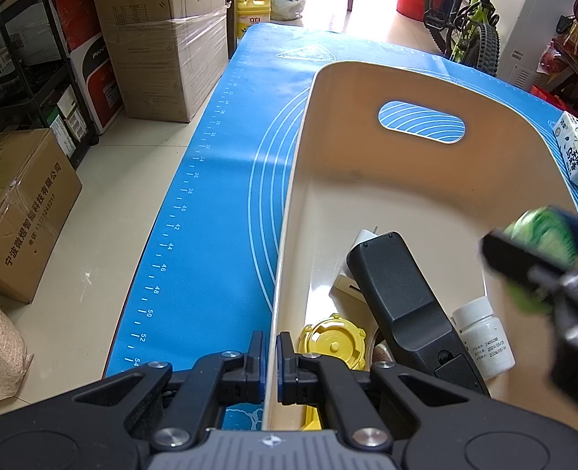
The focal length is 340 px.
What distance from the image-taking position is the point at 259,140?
34.1cm

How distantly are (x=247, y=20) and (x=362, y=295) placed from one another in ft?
4.55

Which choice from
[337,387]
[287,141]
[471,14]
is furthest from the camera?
[471,14]

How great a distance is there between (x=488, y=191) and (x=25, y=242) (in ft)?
2.89

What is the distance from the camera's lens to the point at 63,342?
0.61m

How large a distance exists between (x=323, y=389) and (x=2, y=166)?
90.1 centimetres

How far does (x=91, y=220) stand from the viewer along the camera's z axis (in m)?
0.79

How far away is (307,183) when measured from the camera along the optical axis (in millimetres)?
288

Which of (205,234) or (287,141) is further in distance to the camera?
(287,141)

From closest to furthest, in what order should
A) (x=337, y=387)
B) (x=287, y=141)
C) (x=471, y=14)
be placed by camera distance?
(x=337, y=387), (x=287, y=141), (x=471, y=14)

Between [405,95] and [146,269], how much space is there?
0.25 meters

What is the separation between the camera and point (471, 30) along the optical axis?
750 millimetres

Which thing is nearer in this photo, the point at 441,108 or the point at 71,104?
the point at 441,108

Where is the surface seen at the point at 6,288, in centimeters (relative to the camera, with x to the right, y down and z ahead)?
(-65.1, 11.1, 56.6)

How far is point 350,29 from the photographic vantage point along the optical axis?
5.030 ft

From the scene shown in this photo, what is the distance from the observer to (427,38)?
1602mm

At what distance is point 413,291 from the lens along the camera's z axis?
21.5 cm

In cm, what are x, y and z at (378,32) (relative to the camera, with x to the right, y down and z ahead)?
(49.4, -110.7, 155.3)

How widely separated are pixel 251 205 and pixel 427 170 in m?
0.17

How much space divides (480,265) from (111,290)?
731 millimetres

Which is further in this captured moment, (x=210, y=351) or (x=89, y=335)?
(x=89, y=335)

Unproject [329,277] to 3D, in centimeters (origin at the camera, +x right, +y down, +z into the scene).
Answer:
(3.2, 3.3, 25.9)

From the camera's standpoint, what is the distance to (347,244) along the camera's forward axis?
27.6 centimetres
